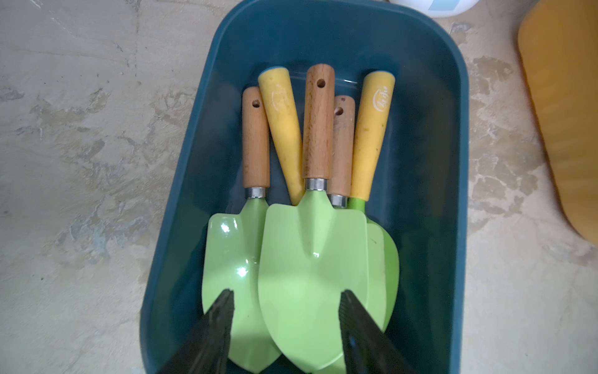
Please tell me the depth of the dark teal box at x=437, y=130 as seen from the camera. Give it in centimetres. Just the number.
14
Please tell me the depth of the point at x=517, y=156 as seen from the camera. Give it in centimetres. Just the number.
19
Please tell me the depth of the point at x=287, y=15 as seen from the camera. Give it in centimetres. Just the number.
15
Please tell me the depth of the point at x=117, y=59 as seen from the camera. Give it in centimetres. Just the number.
20
Please tell me the depth of the point at x=261, y=33 as seen from the camera. Give it in centimetres. Just the number.
16
Please tell me the depth of the point at x=198, y=236 as seen from the camera. Give it in centimetres. Just the number.
14
Distance from the dark teal box at x=437, y=130 to the point at x=198, y=236 (centimetres)? Just the number.
17
Where along the depth axis is the point at x=104, y=179, counting from the camera (centimetres)? Just the number.
18
